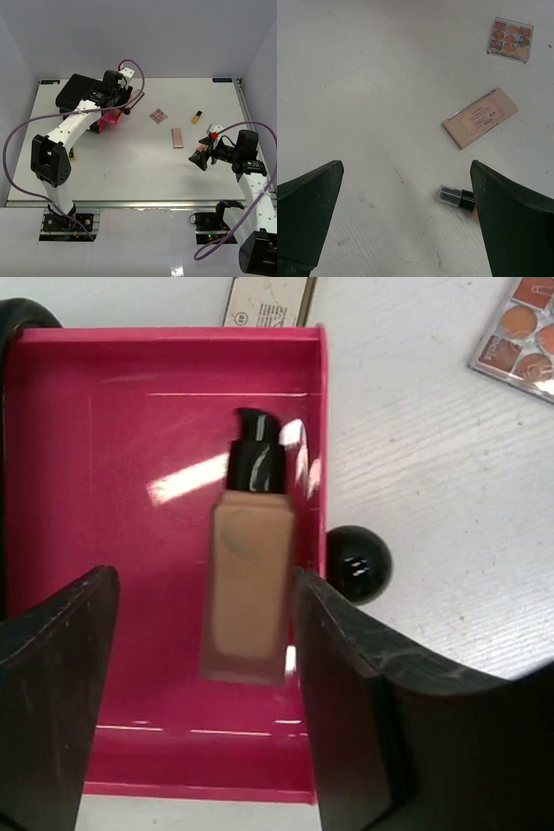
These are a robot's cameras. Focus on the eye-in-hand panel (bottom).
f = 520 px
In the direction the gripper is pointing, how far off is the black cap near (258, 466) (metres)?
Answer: 0.050 m
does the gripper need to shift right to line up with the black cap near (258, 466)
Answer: yes
